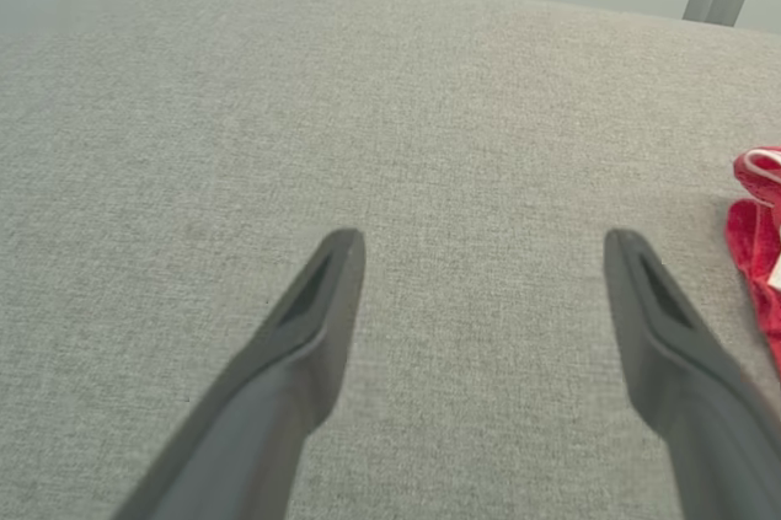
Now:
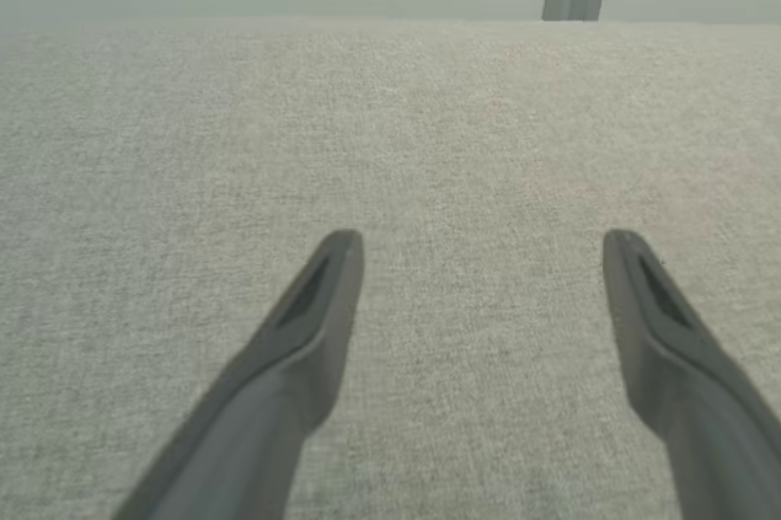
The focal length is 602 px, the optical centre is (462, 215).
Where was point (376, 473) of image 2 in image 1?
[562, 205]
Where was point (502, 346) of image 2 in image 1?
[635, 171]
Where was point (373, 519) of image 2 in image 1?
[560, 221]
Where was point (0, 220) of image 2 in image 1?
[347, 68]
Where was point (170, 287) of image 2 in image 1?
[448, 112]
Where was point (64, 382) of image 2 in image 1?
[399, 141]
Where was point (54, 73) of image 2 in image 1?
out of view
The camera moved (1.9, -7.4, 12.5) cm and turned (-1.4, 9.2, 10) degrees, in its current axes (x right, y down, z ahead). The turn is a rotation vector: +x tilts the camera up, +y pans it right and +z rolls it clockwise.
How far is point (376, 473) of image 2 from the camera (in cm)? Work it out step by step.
Same point in image 1: (562, 205)
Lens distortion: small
Corrected for the turn = (562, 205) rotated by (1.4, -9.2, -10) degrees = (460, 182)
Disparity in y = 182 − 473 = -291 px
Pixels from centre = 182 − 215 = -33 px
Depth = (focal length × move down − pixels from centre × move ahead) / disparity = (602 × (-7.4) − (-33) × 12.5) / (-291) = (-4454.8 − (-412.5)) / (-291) = -4042.3 / (-291) = 13.9 cm
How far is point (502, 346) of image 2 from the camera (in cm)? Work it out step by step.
Same point in image 1: (635, 171)
Lens distortion: small
Corrected for the turn = (635, 171) rotated by (1.4, -9.2, -10) degrees = (524, 138)
Disparity in y = 138 − 346 = -208 px
Pixels from centre = 138 − 215 = -77 px
Depth = (focal length × move down − pixels from centre × move ahead) / disparity = (602 × (-7.4) − (-77) × 12.5) / (-208) = (-4454.8 − (-962.5)) / (-208) = -3492.3 / (-208) = 16.8 cm
